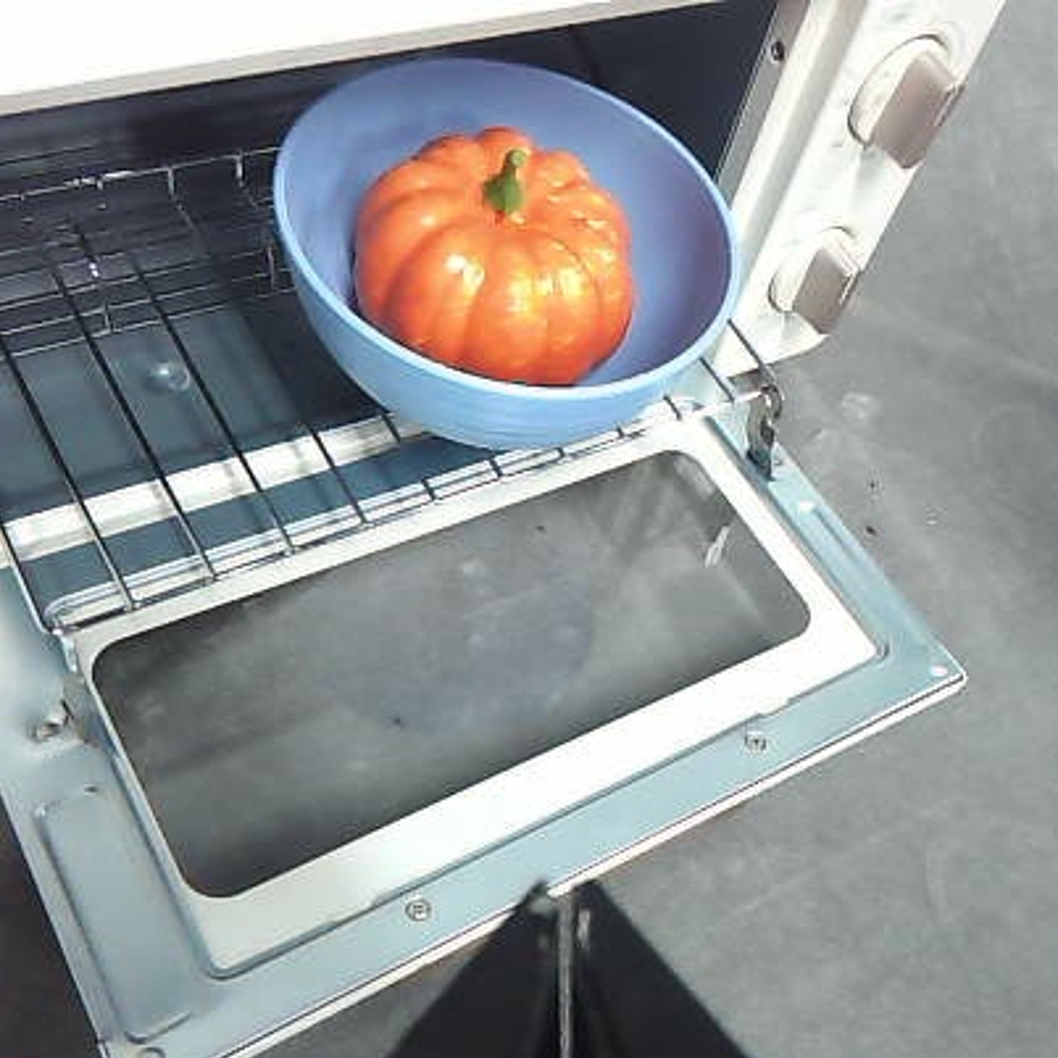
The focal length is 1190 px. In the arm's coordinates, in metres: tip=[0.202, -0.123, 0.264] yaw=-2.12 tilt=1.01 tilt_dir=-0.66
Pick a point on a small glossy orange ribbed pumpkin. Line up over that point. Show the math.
Small glossy orange ribbed pumpkin: at (490, 251)
Where the gripper would land: below the image
Offset right in the image ≈ -0.006 m
Offset up in the image ≈ 0.236 m
Image right, in the arm's axes = (cos(yaw), sin(yaw)) = (cos(-2.12), sin(-2.12)) = (-0.522, -0.853)
Image up, in the arm's axes = (-sin(yaw), cos(yaw)) = (0.853, -0.522)
Move = offset right × image right + offset up × image up = -0.006 × (-0.522, -0.853) + 0.236 × (0.853, -0.522) = (0.204, -0.118) m
Target = tip + move = (0.202, -0.123) + (0.204, -0.118) = (0.406, -0.241) m
Distance to move = √(0.204² + (-0.118)²) = 0.236 m
Lined up to begin with (within 0.02 m)? 0.236 ≥ 0.02, so no
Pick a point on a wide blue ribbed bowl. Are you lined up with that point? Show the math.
Wide blue ribbed bowl: at (375, 119)
Where the gripper would land: below the image
Offset right in the image ≈ -0.043 m
Offset up in the image ≈ 0.293 m
Image right, in the arm's axes = (cos(yaw), sin(yaw)) = (cos(-2.12), sin(-2.12)) = (-0.522, -0.853)
Image up, in the arm's axes = (-sin(yaw), cos(yaw)) = (0.853, -0.522)
Move = offset right × image right + offset up × image up = -0.043 × (-0.522, -0.853) + 0.293 × (0.853, -0.522) = (0.272, -0.116) m
Target = tip + move = (0.202, -0.123) + (0.272, -0.116) = (0.474, -0.239) m
Distance to move = √(0.272² + (-0.116)²) = 0.296 m
Lined up (within 0.02 m)? 0.296 ≥ 0.02, so no
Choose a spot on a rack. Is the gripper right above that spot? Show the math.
Rack: at (153, 432)
Where the gripper would land: below the image
Offset right in the image ≈ -0.112 m
Offset up in the image ≈ 0.256 m
Image right, in the arm's axes = (cos(yaw), sin(yaw)) = (cos(-2.12), sin(-2.12)) = (-0.522, -0.853)
Image up, in the arm's axes = (-sin(yaw), cos(yaw)) = (0.853, -0.522)
Move = offset right × image right + offset up × image up = -0.112 × (-0.522, -0.853) + 0.256 × (0.853, -0.522) = (0.277, -0.038) m
Target = tip + move = (0.202, -0.123) + (0.277, -0.038) = (0.479, -0.161) m
Distance to move = √(0.277² + (-0.038)²) = 0.280 m
Lined up (within 0.02 m)? 0.280 ≥ 0.02, so no
